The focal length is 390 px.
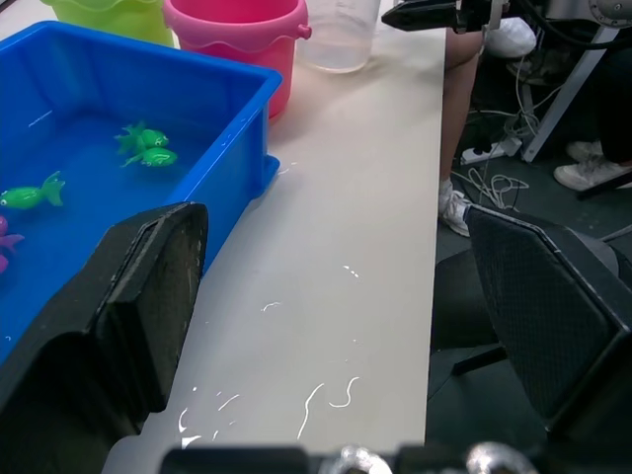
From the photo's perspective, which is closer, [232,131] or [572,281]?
[572,281]

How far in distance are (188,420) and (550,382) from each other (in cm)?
17.2

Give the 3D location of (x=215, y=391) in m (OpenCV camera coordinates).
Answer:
(-0.050, 0.080, 0.198)

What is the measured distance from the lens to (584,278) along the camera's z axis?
6.1cm

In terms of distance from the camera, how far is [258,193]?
10.87 inches

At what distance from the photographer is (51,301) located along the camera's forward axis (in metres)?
0.057

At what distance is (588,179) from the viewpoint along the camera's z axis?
117.1 centimetres

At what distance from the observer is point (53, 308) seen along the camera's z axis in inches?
2.19

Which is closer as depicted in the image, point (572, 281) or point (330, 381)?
point (572, 281)

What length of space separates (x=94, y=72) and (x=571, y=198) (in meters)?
1.320

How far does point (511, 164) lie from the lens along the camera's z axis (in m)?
1.268

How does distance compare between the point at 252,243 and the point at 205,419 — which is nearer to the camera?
the point at 205,419

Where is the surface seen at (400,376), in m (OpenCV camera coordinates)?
(0.048, 0.077, 0.210)

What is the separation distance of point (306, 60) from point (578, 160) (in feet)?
4.002

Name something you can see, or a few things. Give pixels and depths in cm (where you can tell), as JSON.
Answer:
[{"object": "green bucket", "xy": [104, 13]}, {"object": "cup", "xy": [338, 35]}, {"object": "blue tub", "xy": [118, 148], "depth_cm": 29.5}]

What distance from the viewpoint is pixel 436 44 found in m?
0.468

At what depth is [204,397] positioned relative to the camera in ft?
0.644

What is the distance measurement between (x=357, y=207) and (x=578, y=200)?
1.189 metres
